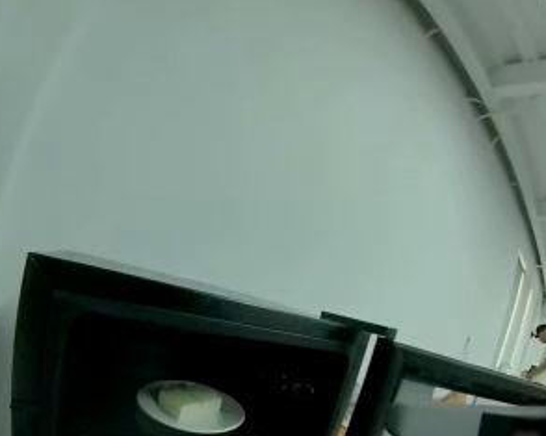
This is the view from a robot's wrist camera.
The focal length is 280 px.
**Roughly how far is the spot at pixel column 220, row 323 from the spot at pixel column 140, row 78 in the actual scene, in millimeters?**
About 676 millimeters.

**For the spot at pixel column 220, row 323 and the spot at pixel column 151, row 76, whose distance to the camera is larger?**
It would be the spot at pixel column 151, row 76.

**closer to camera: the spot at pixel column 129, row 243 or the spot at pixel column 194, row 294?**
The spot at pixel column 194, row 294 is closer.

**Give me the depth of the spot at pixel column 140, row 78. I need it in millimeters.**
Around 661 millimeters.

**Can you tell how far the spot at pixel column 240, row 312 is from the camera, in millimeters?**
Looks like 232 millimeters.

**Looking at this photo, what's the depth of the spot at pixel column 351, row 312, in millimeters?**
About 1000 millimeters.

